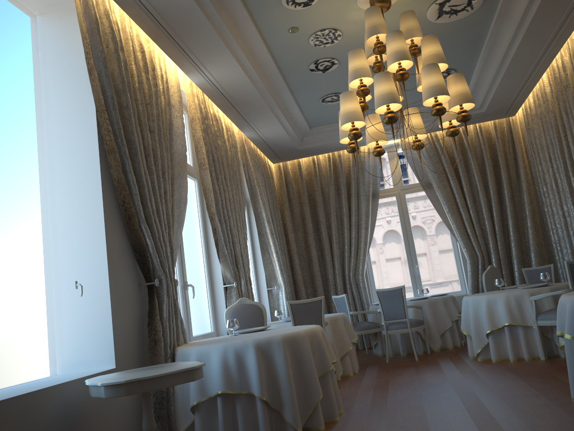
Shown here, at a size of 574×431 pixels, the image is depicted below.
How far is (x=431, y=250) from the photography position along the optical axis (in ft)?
53.8

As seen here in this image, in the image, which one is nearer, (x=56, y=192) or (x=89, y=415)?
(x=89, y=415)

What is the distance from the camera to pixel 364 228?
9.98 meters

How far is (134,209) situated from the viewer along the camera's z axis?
449 cm

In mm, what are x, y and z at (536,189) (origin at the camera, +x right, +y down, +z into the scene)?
(4824, -504, 9603)

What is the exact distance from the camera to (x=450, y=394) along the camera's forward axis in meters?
4.83

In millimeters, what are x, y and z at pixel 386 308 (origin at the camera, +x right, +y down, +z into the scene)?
(1520, 1417, 7592)

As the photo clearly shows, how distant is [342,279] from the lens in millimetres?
10126

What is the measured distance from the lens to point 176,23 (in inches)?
203

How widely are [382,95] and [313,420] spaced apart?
2994 mm

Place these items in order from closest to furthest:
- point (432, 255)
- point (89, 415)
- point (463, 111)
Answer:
1. point (89, 415)
2. point (463, 111)
3. point (432, 255)

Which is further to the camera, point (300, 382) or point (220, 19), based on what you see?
point (220, 19)

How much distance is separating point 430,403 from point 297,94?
5.12m

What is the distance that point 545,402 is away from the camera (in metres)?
4.05

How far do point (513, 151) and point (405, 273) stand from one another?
7337 millimetres

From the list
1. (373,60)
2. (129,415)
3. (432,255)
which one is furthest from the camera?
(432,255)

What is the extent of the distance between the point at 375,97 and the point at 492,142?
619 centimetres

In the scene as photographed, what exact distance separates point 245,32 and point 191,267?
3226 millimetres

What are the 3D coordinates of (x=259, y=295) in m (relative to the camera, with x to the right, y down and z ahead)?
(-0.51, 1.48, 9.21)

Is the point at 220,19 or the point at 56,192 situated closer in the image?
the point at 56,192

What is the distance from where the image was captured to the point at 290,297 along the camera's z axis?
370 inches

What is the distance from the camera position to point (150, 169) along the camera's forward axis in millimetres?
4877

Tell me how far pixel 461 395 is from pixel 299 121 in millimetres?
5656
